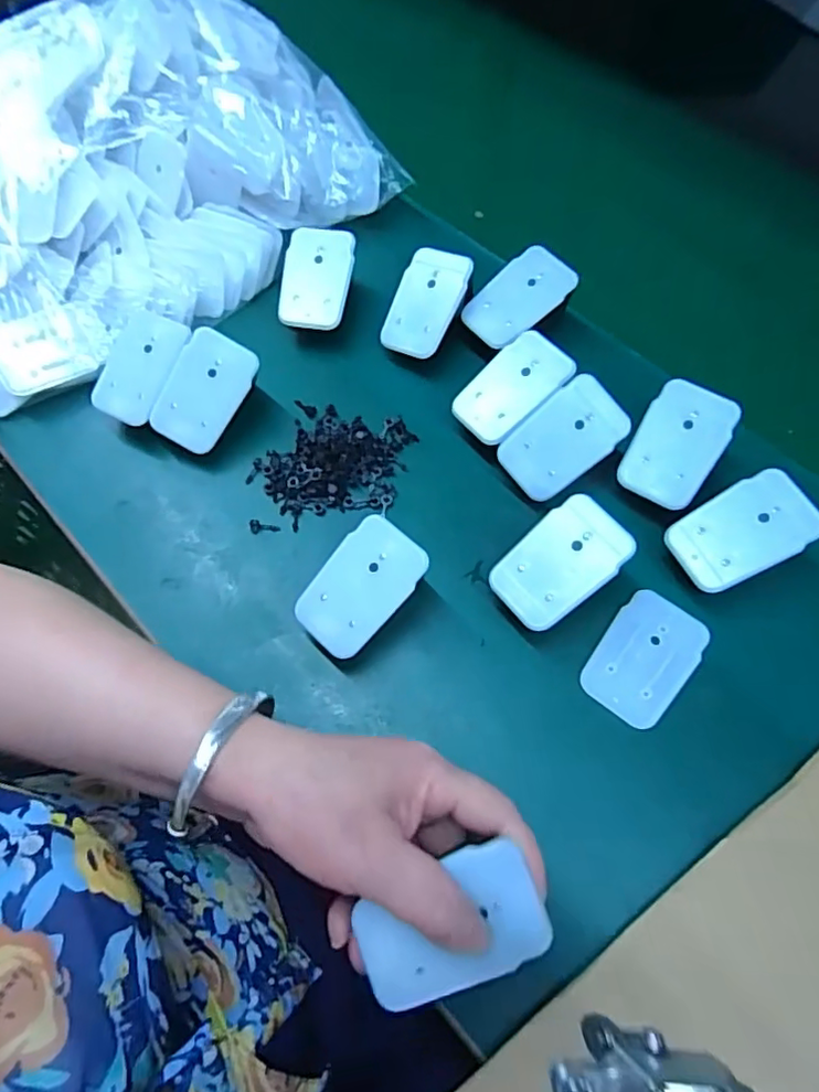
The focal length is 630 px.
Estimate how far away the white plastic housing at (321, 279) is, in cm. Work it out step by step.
Edge pixels: (324, 229), (308, 330)
True span ≈ 6.9 cm
Span in pixels = sqrt((324 - 308)^2 + (330 - 229)^2) = 102 px
Depth = focal length * true span / span in pixels = 630 * 6.9 / 102 = 42.6 cm
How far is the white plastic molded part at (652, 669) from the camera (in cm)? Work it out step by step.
Edge pixels: (679, 607), (609, 711)
True span ≈ 6.6 cm
Span in pixels = sqrt((679 - 609)^2 + (711 - 607)^2) = 125 px
Depth = focal length * true span / span in pixels = 630 * 6.6 / 125 = 33.3 cm
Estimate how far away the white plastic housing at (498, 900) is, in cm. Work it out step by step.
Edge pixels: (364, 971), (543, 899)
True span ≈ 7.4 cm
Span in pixels = sqrt((543 - 364)^2 + (971 - 899)^2) = 193 px
Depth = focal length * true span / span in pixels = 630 * 7.4 / 193 = 24.2 cm
